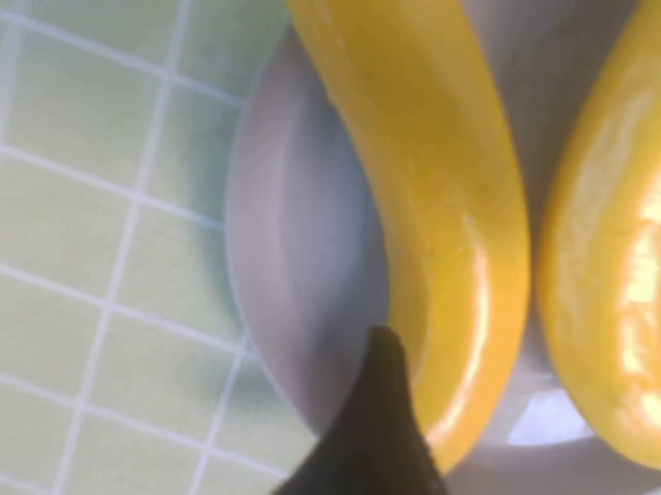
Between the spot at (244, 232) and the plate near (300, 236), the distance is 1.7 cm.
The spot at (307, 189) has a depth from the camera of 19.1 cm.
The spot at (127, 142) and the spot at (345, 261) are 8.6 cm apart.
